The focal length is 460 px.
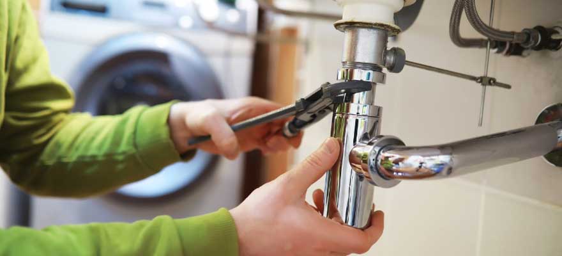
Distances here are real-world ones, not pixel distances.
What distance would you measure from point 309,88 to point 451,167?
0.67m

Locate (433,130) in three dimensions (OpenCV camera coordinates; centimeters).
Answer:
(17, 0, 52)

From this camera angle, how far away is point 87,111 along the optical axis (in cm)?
119

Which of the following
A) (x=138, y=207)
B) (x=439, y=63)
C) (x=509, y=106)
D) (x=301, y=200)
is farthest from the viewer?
(x=138, y=207)

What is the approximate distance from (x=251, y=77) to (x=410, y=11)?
941mm

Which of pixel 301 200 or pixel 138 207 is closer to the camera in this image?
pixel 301 200

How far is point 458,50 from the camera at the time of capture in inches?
19.1

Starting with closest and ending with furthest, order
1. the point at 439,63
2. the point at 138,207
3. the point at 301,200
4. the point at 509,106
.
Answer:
the point at 301,200
the point at 509,106
the point at 439,63
the point at 138,207

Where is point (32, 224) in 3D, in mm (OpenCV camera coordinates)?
(-657, 255, 1226)

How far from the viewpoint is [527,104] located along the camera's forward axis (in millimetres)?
406

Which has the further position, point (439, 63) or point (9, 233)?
point (439, 63)

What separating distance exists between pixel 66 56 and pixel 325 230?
1081 millimetres

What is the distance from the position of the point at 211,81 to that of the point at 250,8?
0.77ft

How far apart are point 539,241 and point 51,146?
0.61 m

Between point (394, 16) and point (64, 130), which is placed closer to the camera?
point (394, 16)

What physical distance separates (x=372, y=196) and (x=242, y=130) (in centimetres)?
31

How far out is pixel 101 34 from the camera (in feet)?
4.01

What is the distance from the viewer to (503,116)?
43 cm

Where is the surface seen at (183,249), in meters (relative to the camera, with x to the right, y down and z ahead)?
(-0.08, 0.10, 0.37)

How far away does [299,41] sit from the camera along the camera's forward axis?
110 centimetres

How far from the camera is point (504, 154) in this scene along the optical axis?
0.30m

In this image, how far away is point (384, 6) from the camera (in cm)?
32

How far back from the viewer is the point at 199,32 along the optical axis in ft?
4.15
